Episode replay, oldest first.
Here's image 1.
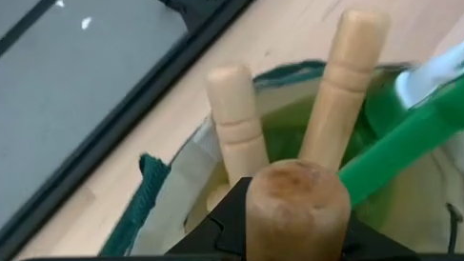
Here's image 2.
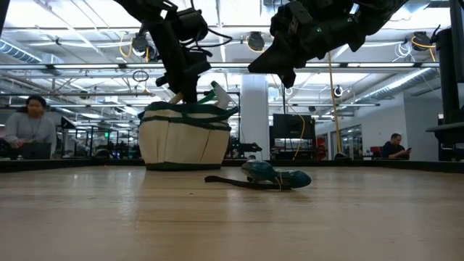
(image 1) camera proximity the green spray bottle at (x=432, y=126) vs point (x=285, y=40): the green spray bottle at (x=432, y=126)
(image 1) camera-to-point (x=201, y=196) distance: 12 centimeters
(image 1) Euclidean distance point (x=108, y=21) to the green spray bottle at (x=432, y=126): 136 centimeters
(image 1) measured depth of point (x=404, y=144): 8 centimeters
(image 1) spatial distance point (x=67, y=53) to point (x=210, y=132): 132 centimeters
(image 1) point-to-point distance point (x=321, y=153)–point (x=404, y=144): 3 centimeters
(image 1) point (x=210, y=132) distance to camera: 12 centimeters
